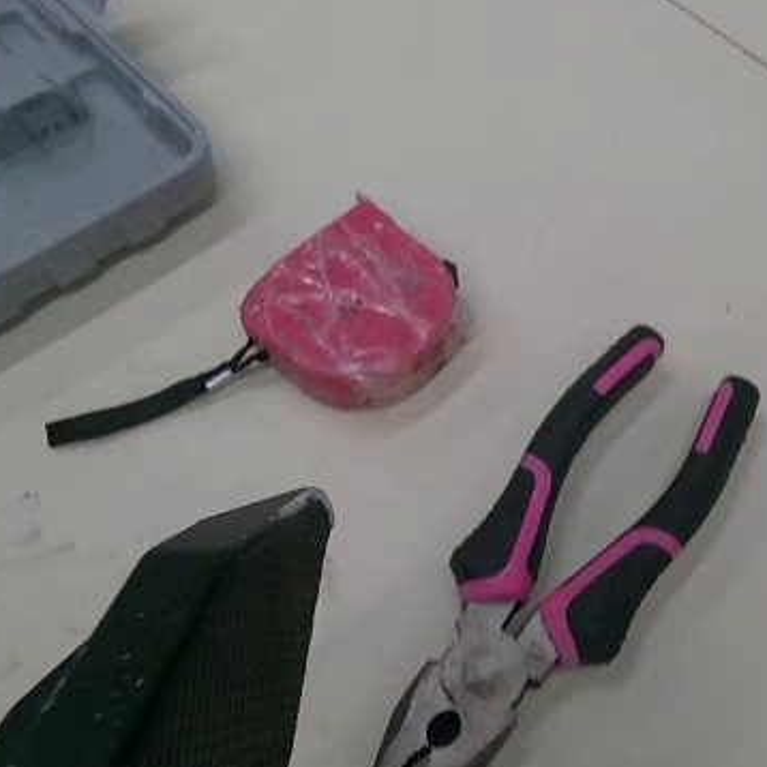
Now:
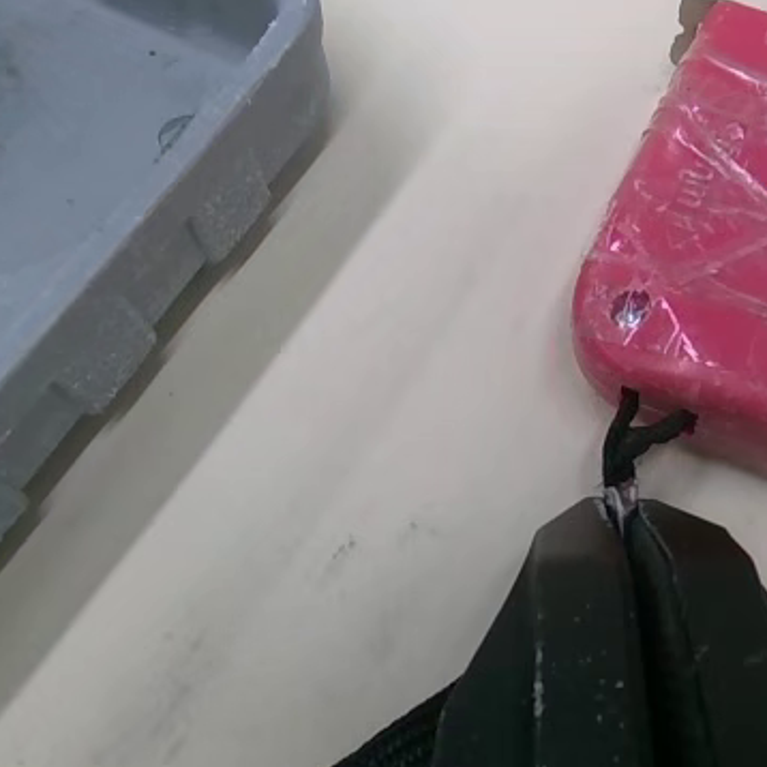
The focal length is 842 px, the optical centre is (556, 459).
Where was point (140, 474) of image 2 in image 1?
[70, 313]
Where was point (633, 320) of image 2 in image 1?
[255, 308]
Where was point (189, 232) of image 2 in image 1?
[120, 229]
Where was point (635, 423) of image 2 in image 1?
[252, 349]
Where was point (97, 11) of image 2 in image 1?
[135, 127]
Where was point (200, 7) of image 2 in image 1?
[172, 139]
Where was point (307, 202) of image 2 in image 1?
[183, 230]
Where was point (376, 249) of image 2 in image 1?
[200, 257]
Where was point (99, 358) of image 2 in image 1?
[67, 264]
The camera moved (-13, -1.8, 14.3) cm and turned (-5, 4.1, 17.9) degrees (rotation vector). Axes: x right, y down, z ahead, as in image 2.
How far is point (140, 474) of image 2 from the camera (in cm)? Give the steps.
Match in image 1: (70, 313)
Lens distortion: small
Without the rotation = (70, 313) rotated by (5, -4.1, -17.9) degrees = (-54, 405)
Parallax in x = -54 − 140 = -194 px
Pixels from centre = -54 − 556 = -610 px
Depth = (focal length × move right − pixels from centre × move ahead) ÷ parallax = (842 × (-13) − (-610) × 14.3) ÷ (-194) = (-10946 − (-8723)) ÷ (-194) = -2223 ÷ (-194) = 11.5 cm
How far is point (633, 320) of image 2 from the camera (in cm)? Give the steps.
Match in image 1: (255, 308)
Lens distortion: small
Without the rotation = (255, 308) rotated by (5, -4.1, -17.9) degrees = (135, 341)
Parallax in x = 135 − 633 = -498 px
Pixels from centre = 135 − 556 = -421 px
Depth = (focal length × move right − pixels from centre × move ahead) ÷ parallax = (842 × (-13) − (-421) × 14.3) ÷ (-498) = (-10946 − (-6020.3)) ÷ (-498) = -4925.7 ÷ (-498) = 9.9 cm
